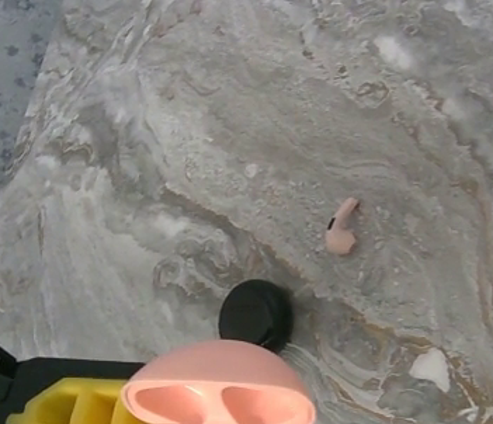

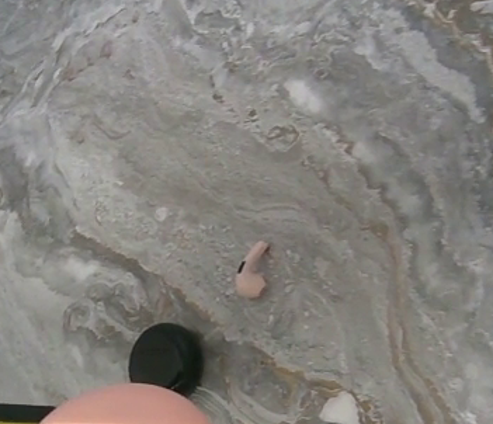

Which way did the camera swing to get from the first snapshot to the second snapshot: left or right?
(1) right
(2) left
1
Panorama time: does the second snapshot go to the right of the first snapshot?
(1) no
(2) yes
2
